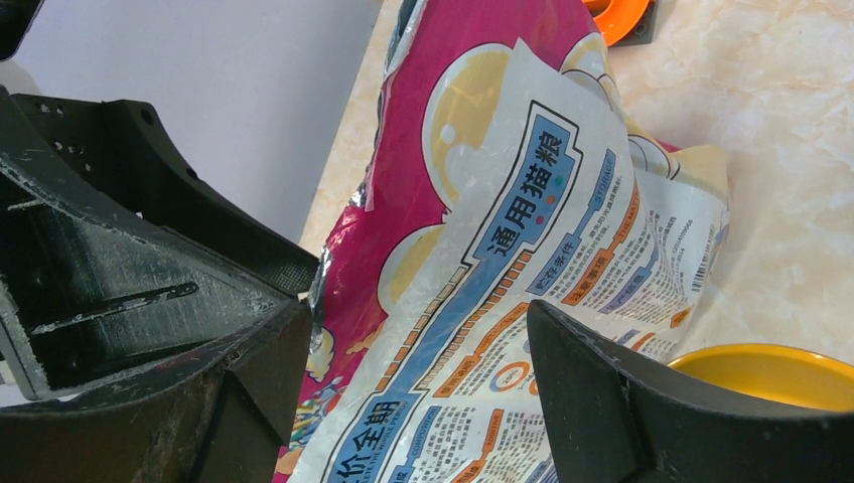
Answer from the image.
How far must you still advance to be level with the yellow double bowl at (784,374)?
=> Close to 4.2cm.
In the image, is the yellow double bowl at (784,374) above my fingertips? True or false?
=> False.
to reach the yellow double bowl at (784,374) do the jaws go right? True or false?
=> true
